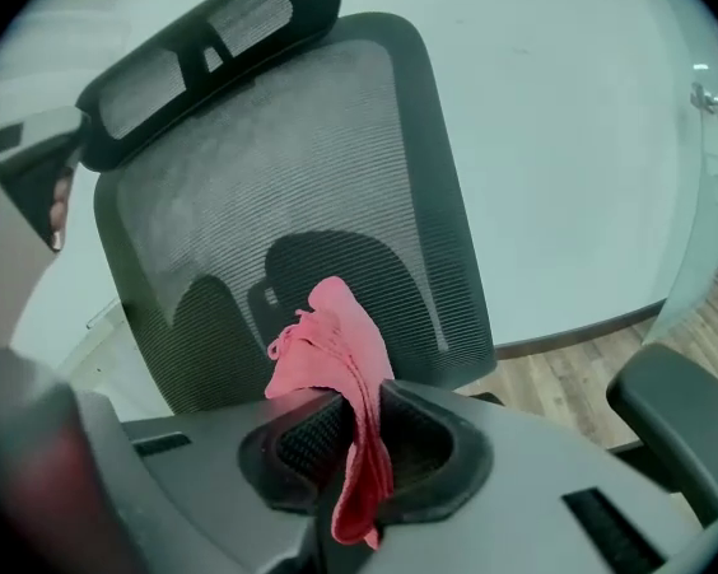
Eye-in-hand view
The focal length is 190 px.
the spot at pixel (x=200, y=349) depth ... 18.6 cm
measured distance the red cloth at (x=334, y=345) to the spot at pixel (x=201, y=251) ... 18.7 cm
viewer distance to the spot at pixel (x=294, y=157) ... 16.4 cm
farther of the spot at pixel (x=246, y=206) and the red cloth at (x=334, y=345) ... the spot at pixel (x=246, y=206)
the spot at pixel (x=201, y=251) depth estimate ... 17.8 cm
the spot at pixel (x=354, y=178) distance to camera ... 16.6 cm
